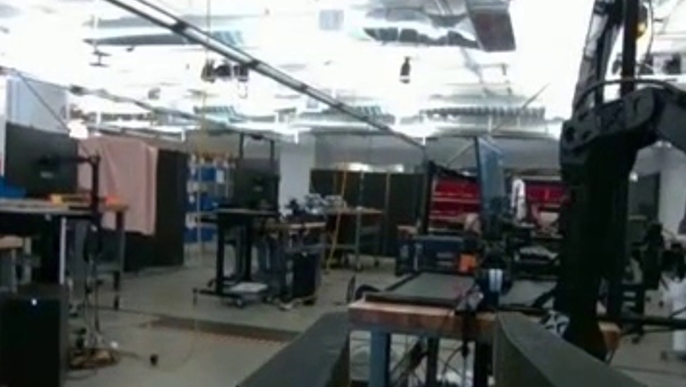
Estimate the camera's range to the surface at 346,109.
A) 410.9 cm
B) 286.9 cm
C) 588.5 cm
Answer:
C) 588.5 cm
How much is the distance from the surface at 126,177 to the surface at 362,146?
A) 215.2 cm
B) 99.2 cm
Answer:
A) 215.2 cm
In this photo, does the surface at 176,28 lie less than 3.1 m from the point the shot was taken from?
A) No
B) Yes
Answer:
A) No
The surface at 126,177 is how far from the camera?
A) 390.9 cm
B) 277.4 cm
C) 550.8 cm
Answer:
C) 550.8 cm
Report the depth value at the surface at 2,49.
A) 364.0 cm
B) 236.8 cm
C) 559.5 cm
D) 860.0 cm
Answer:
C) 559.5 cm
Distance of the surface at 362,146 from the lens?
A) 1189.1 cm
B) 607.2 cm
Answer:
B) 607.2 cm
